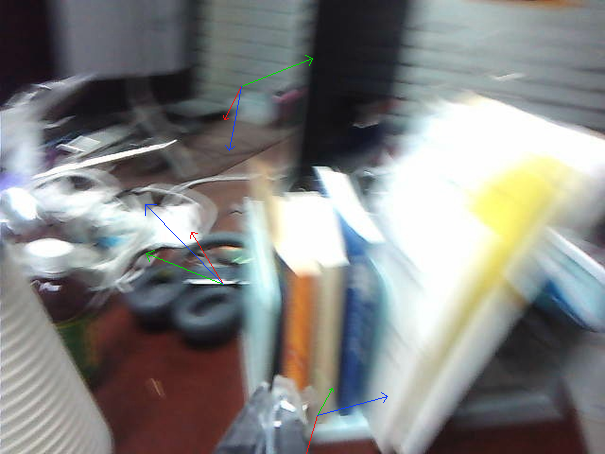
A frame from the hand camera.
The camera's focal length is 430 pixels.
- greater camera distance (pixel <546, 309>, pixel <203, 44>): Pixel <203, 44>
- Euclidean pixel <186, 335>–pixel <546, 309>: 41 cm
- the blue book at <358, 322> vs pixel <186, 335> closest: The blue book at <358, 322>
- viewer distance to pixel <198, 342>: 55 cm
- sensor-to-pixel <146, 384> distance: 49 cm
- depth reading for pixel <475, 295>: 35 cm
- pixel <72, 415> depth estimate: 35 cm
